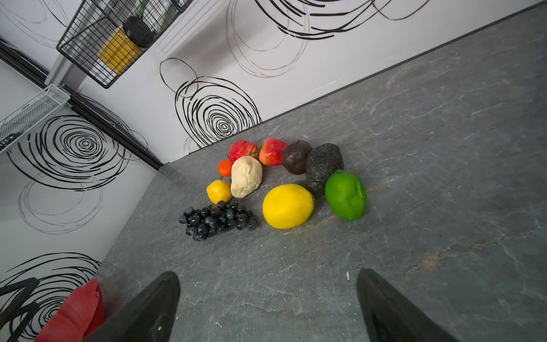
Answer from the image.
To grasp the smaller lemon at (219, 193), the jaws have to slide left.
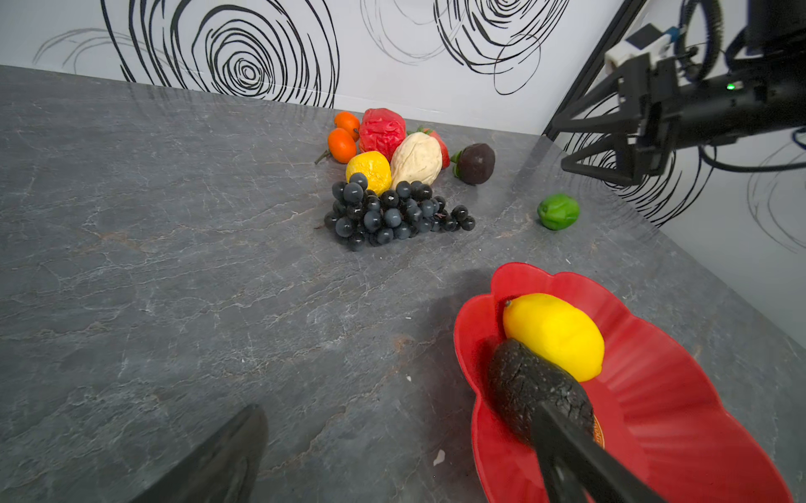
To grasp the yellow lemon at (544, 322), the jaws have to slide right.
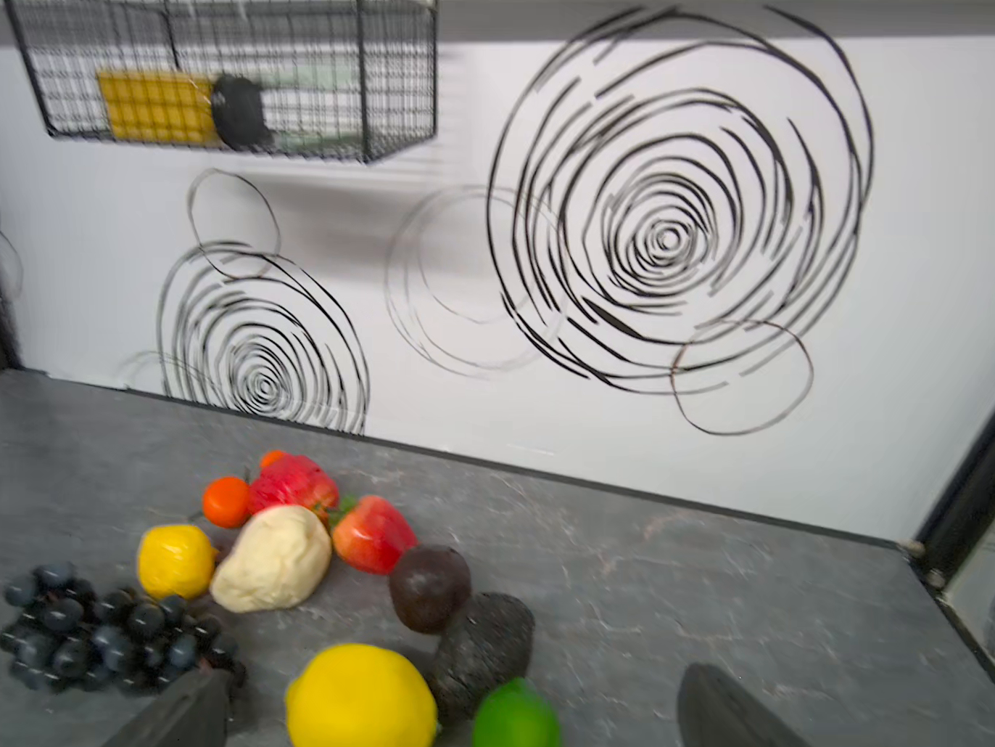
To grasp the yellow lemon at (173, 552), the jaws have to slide left.
